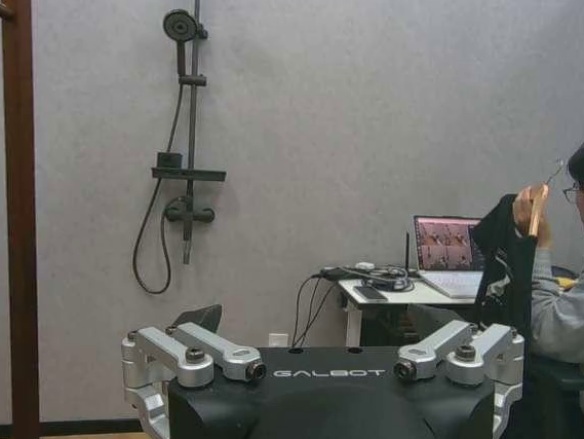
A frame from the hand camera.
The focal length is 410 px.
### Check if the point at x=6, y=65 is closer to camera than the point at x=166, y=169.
yes

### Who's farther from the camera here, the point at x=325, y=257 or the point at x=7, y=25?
point at x=325, y=257

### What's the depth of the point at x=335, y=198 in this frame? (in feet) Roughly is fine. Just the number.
6

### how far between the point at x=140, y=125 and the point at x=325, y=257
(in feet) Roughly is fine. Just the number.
3

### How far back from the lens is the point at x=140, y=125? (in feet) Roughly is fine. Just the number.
5

